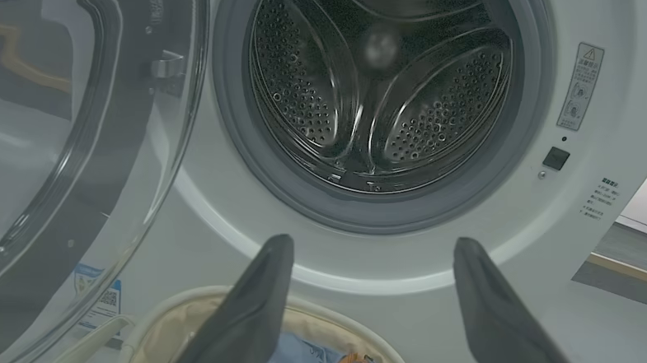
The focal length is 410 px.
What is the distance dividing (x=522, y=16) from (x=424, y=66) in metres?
0.35

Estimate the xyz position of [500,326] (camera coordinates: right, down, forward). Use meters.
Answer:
(0.034, 0.028, 0.074)

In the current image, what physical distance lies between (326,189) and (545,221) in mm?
251

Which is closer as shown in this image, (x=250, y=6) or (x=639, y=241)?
(x=250, y=6)

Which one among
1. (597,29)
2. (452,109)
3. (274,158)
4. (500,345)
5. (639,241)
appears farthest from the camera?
(639,241)

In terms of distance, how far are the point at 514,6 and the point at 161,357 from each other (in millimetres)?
497

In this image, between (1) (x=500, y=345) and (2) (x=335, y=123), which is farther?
(2) (x=335, y=123)

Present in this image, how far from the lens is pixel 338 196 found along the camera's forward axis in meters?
0.47

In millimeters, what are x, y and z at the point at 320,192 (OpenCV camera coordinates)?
(-4, 13, 471)

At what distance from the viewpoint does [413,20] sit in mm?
658

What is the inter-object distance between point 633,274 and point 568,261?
99.5 cm

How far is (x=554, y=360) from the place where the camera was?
0.06m

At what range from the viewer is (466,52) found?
26.30 inches

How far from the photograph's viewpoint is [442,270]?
48.4 centimetres

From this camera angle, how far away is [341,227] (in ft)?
1.57

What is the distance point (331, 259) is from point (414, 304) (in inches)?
4.62

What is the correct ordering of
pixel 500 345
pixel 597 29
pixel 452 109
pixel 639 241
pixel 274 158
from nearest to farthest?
1. pixel 500 345
2. pixel 597 29
3. pixel 274 158
4. pixel 452 109
5. pixel 639 241

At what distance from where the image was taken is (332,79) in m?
0.74

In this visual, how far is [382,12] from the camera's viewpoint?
2.156 feet

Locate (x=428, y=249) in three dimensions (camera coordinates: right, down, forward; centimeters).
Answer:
(12.6, 8.3, 47.9)

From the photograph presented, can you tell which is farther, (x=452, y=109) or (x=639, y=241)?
(x=639, y=241)

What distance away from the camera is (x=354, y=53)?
0.71 m

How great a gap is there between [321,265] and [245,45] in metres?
0.26
